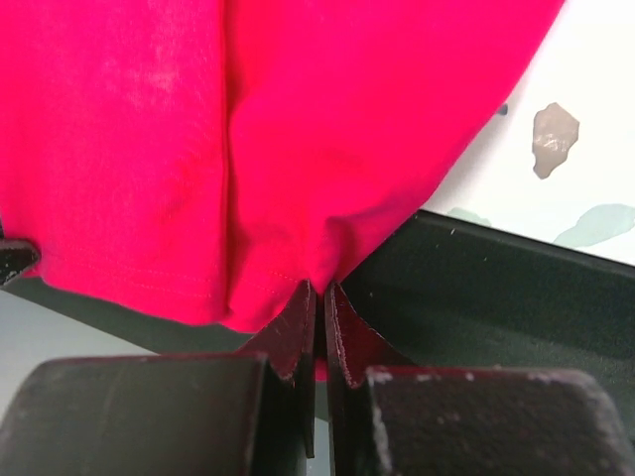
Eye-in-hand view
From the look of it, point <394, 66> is 0.11 m from the camera.
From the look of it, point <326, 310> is 0.11 m from the camera.
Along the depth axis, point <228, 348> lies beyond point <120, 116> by 0.05 m.
